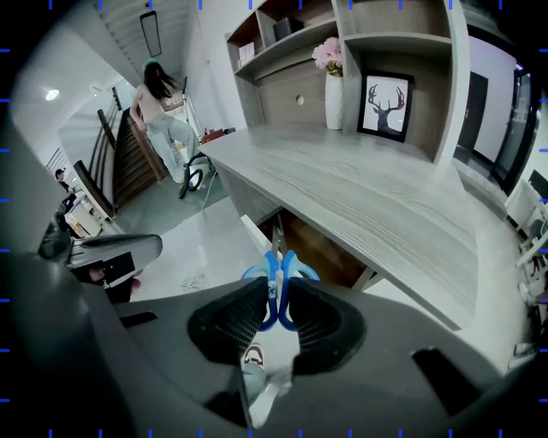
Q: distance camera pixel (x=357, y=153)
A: About 221 mm
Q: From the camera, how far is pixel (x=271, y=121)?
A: About 692 mm
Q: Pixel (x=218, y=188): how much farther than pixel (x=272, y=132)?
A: About 692 mm
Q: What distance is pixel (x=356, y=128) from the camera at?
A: About 337 mm
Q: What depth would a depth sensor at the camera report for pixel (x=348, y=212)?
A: About 122 mm
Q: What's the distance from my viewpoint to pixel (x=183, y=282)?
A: About 596 mm
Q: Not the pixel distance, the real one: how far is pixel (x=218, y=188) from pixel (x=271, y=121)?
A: About 762 mm
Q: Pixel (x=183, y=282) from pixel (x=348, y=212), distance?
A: About 866 mm
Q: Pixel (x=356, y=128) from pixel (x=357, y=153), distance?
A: About 220 mm
